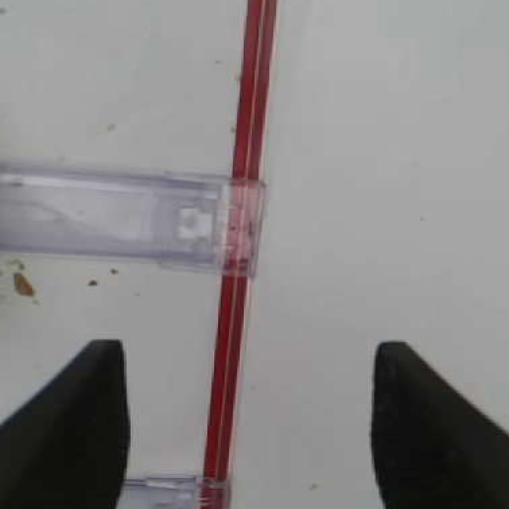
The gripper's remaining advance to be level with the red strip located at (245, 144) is 13.5 centimeters.
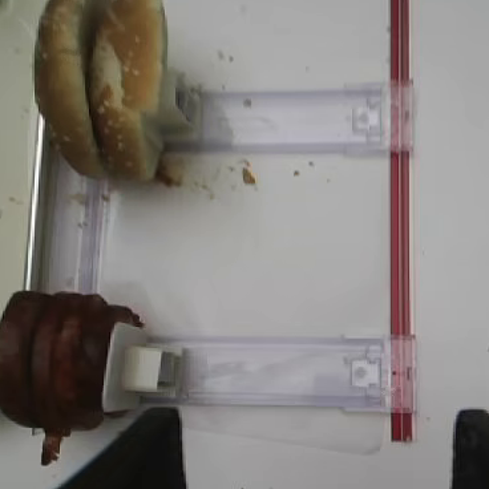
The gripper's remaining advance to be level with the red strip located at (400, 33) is 28.1 centimeters.
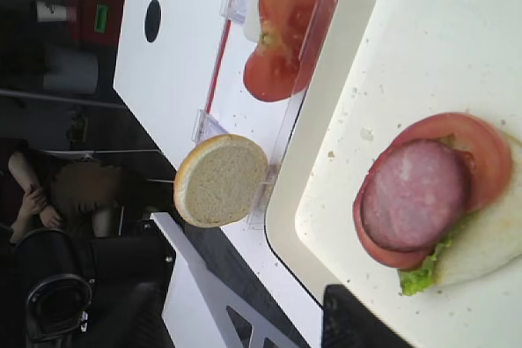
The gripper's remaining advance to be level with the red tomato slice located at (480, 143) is 9.7 centimeters.
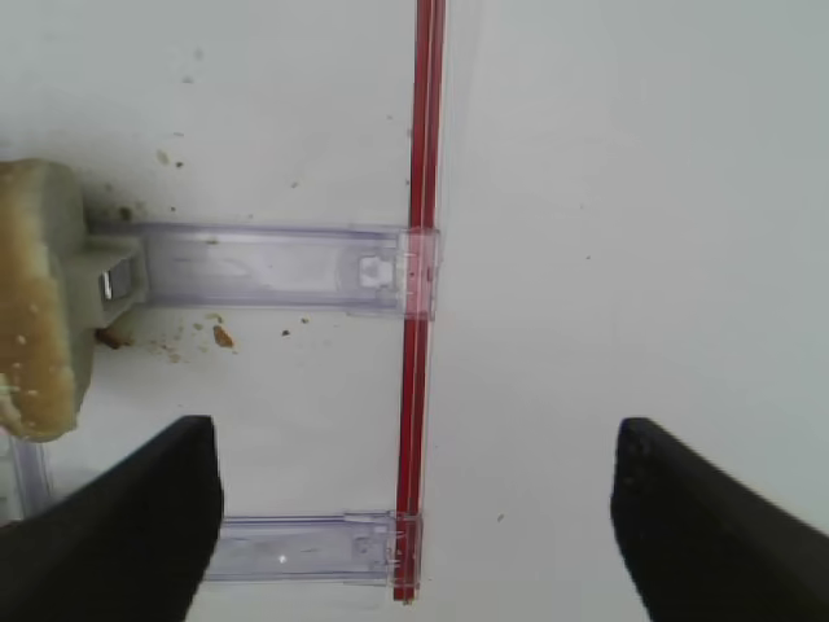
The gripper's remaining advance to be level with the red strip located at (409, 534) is 13.9 centimeters.
